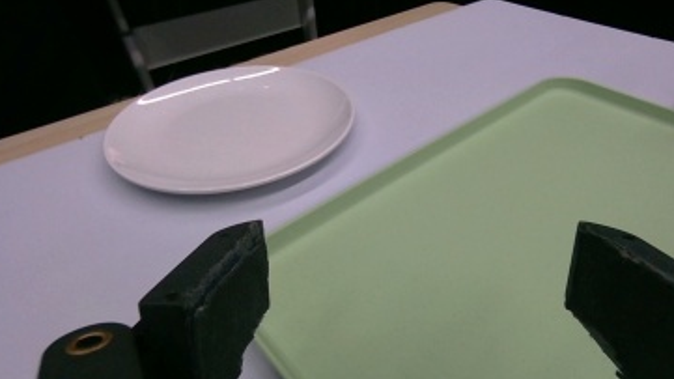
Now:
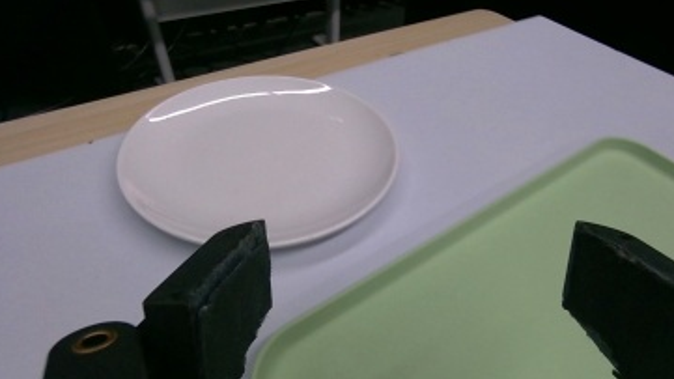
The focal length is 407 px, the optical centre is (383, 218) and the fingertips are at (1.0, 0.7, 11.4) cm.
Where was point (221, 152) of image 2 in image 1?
[199, 126]
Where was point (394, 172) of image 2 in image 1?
[351, 123]
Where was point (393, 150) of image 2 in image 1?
[348, 108]
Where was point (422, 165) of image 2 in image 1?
[379, 119]
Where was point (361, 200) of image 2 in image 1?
[323, 142]
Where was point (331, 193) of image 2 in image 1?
[299, 144]
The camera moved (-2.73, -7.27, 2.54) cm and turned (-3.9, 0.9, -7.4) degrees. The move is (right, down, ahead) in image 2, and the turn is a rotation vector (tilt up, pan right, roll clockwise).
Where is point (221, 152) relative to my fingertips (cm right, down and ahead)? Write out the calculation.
In image 1: (199, 126)
Lens distortion: small
Without the rotation = (199, 126) rotated by (3.9, -0.9, 7.4) degrees = (203, 71)
Parallax in y = 71 - 152 = -81 px
Pixels from centre = 71 - 218 = -147 px
Depth = (focal length * move down - pixels from centre * move ahead) / parallax = (407 * (-7.27) - (-147) * 2.54) / (-81) = (-2958.89 - (-373.38)) / (-81) = -2585.51 / (-81) = 31.9 cm
Right of the camera = (x - centre x) * depth / focal length = (221 - 383) * 31.9 / 407 = -12.7 cm
Down from the camera = (y - centre y) * depth / focal length = (152 - 218) * 31.9 / 407 = -5.2 cm
Offset = (right, down, depth) - fingertips = (-12.7, -5.2, 31.9) - (1.0, 0.7, 11.4) = (-13.7, -5.9, 20.5) cm
Between the fingers? no
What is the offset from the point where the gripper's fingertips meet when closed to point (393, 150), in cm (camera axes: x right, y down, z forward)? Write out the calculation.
In image 1: (348, 108)
Lens distortion: small
Without the rotation = (348, 108) rotated by (3.9, -0.9, 7.4) degrees = (357, 73)
Parallax in y = 73 - 150 = -77 px
Pixels from centre = 73 - 218 = -145 px
Depth = (focal length * move down - pixels from centre * move ahead) / parallax = (407 * (-7.27) - (-145) * 2.54) / (-77) = (-2958.89 - (-368.3)) / (-77) = -2590.59 / (-77) = 33.6 cm
Right of the camera = (x - centre x) * depth / focal length = (393 - 383) * 33.6 / 407 = 0.8 cm
Down from the camera = (y - centre y) * depth / focal length = (150 - 218) * 33.6 / 407 = -5.6 cm
Offset = (right, down, depth) - fingertips = (0.8, -5.6, 33.6) - (1.0, 0.7, 11.4) = (-0.2, -6.3, 22.2) cm
Between the fingers? no
